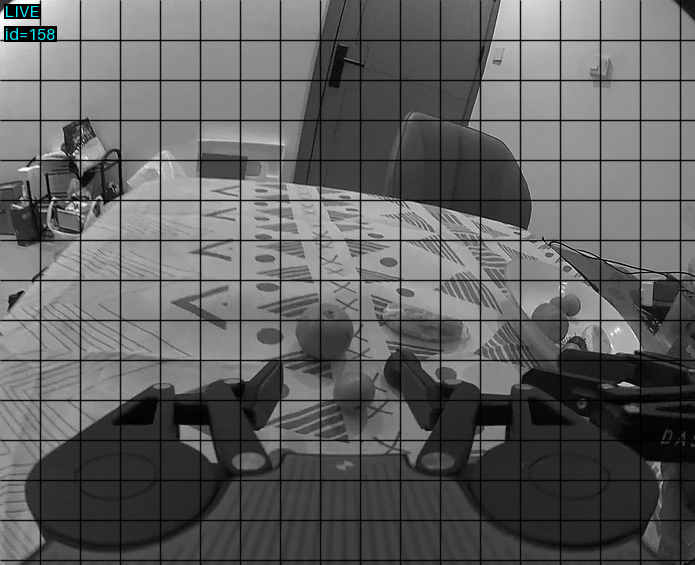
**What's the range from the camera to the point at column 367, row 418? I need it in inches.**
7.4 inches

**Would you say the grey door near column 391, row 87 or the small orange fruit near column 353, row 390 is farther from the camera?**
the grey door

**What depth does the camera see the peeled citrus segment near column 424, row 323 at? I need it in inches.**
9.7 inches

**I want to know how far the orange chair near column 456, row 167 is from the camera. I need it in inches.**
31.1 inches

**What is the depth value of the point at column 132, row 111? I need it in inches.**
48.8 inches

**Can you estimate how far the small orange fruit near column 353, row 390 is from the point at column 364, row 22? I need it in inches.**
67.7 inches

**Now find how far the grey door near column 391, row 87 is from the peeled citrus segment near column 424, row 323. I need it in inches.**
63.3 inches

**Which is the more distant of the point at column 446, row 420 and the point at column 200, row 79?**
the point at column 200, row 79

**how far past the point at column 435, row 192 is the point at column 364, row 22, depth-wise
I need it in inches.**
16.6 inches

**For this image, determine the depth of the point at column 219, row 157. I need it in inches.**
57.6 inches

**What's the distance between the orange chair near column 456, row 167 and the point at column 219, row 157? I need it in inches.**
47.5 inches

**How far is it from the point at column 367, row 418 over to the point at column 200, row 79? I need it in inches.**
67.3 inches

